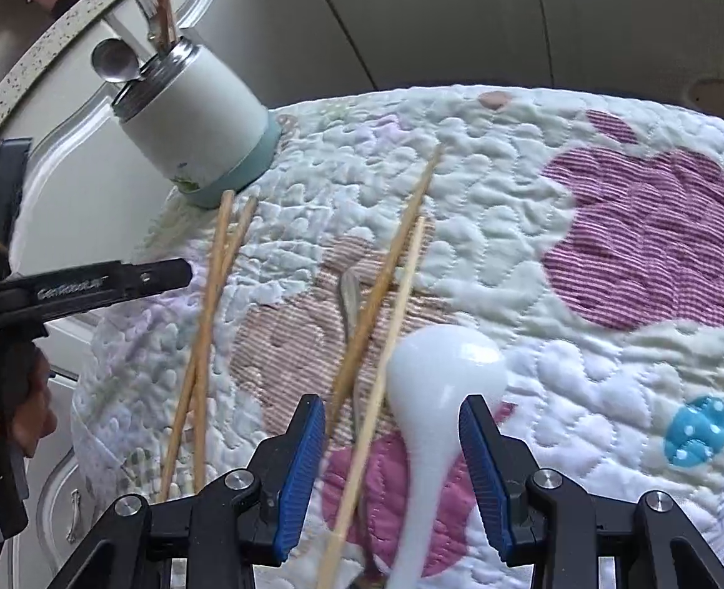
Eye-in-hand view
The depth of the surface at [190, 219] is 31.7 cm.
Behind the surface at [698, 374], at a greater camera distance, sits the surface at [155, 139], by 13.0 cm.
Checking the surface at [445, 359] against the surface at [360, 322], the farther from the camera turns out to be the surface at [360, 322].
